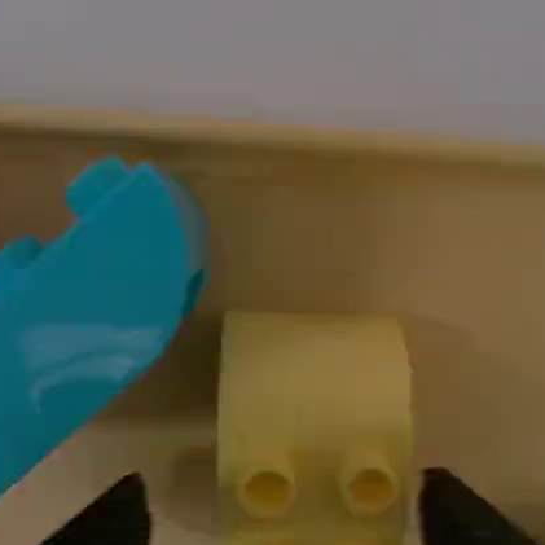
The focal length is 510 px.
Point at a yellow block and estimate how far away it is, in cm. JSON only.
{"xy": [315, 390], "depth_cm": 8.1}
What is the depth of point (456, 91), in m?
0.10
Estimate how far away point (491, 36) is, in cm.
9.3
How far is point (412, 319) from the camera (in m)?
0.10
